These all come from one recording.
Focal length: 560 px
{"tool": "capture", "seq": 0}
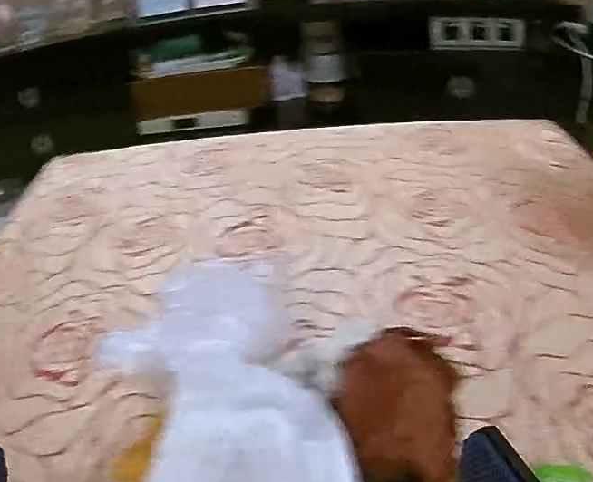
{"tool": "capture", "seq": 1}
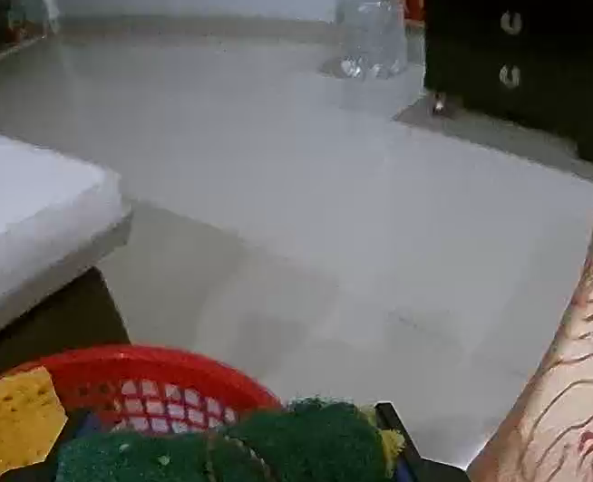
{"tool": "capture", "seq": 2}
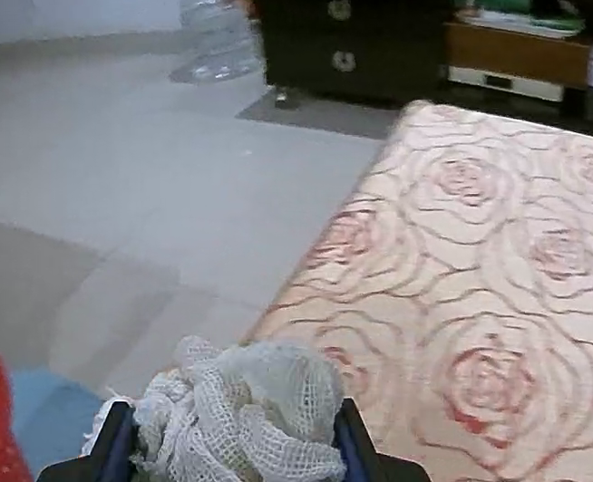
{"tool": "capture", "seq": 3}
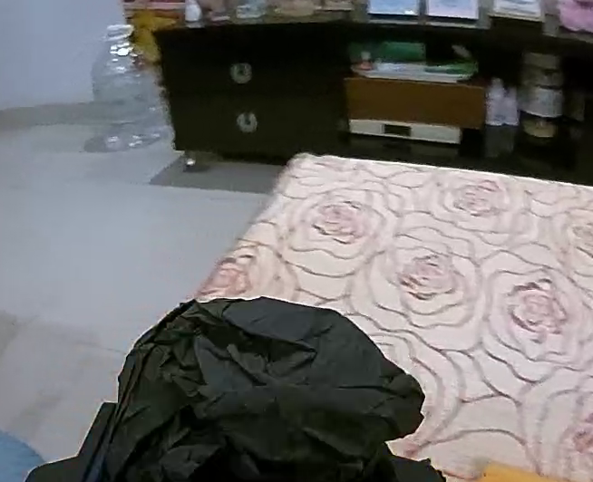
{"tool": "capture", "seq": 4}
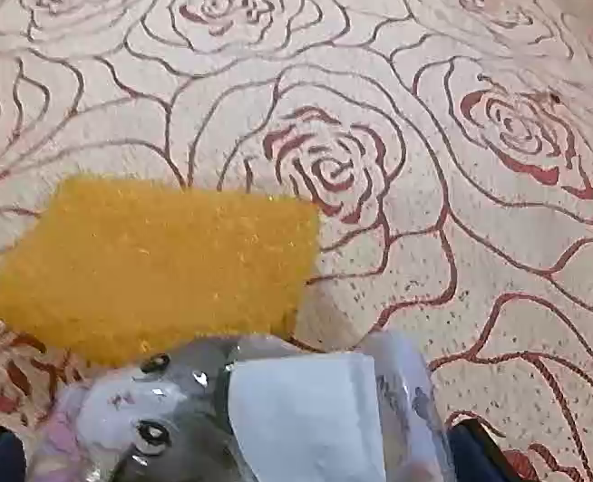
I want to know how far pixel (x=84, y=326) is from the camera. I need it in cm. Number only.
12.3
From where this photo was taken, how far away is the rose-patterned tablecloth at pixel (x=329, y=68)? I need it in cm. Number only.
24.4
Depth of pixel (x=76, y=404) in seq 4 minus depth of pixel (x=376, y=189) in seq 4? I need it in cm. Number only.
-9.1
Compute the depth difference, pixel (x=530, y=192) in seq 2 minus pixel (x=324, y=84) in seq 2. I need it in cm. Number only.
-100.4
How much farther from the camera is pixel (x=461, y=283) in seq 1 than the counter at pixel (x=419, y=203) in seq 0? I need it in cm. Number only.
46.2
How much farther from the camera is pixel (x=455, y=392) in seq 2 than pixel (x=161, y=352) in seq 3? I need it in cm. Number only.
20.2
